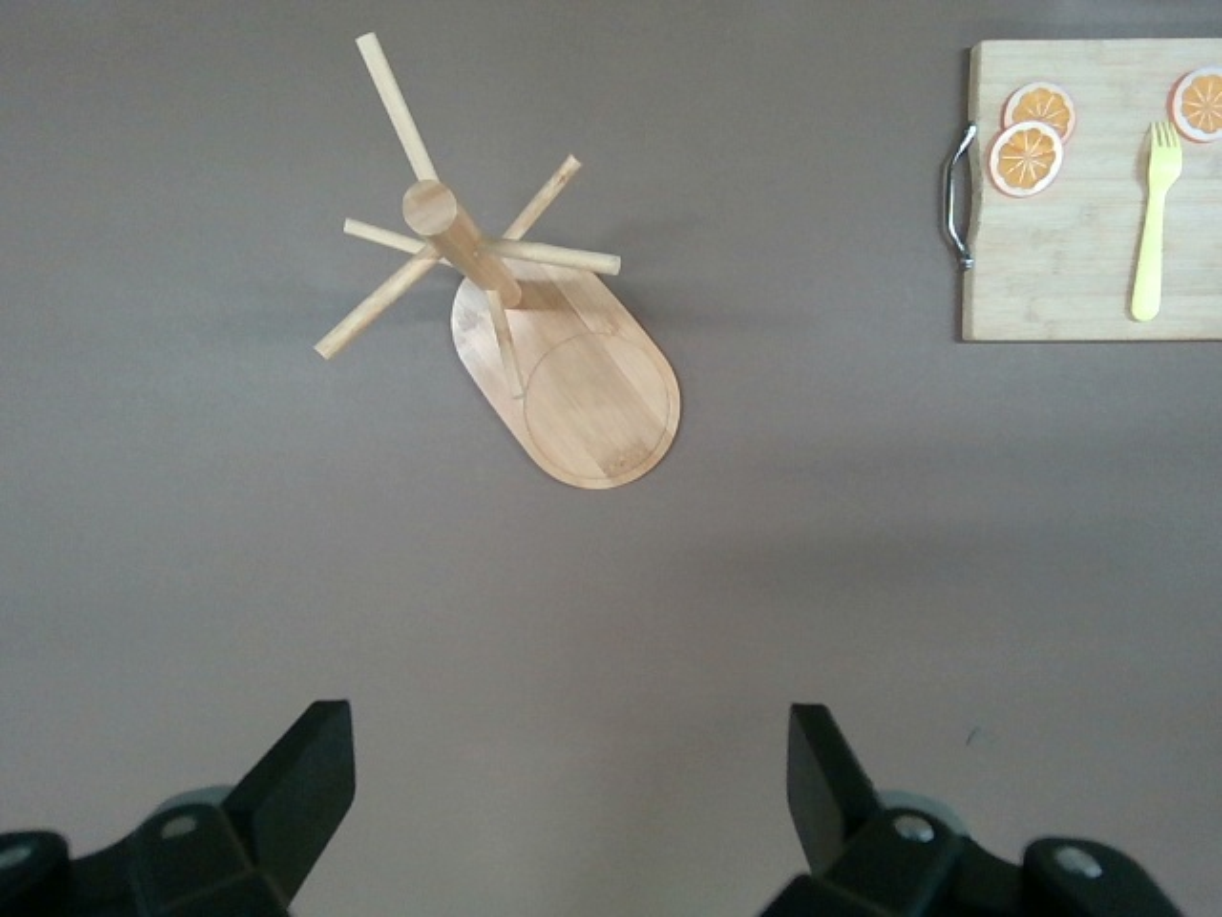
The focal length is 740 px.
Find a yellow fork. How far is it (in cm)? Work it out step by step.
Location: (1165, 142)
Opposite edges: (1146, 319), (1168, 125)
Apparent size = sqrt((1168 - 1146)^2 + (319 - 125)^2) = 195 px
True size: about 15.5 cm
Distance = focal length * true size / apparent size = 740 * 15.5 / 195 = 58.8 cm
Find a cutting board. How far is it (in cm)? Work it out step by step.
Location: (1051, 277)
Opposite edges: (1092, 41), (1092, 339)
Apparent size = 339 - 41 = 298 px
True size: about 23.7 cm
Distance = focal length * true size / apparent size = 740 * 23.7 / 298 = 58.9 cm
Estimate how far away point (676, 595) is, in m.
0.641
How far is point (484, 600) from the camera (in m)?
0.637
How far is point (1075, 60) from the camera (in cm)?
59.0
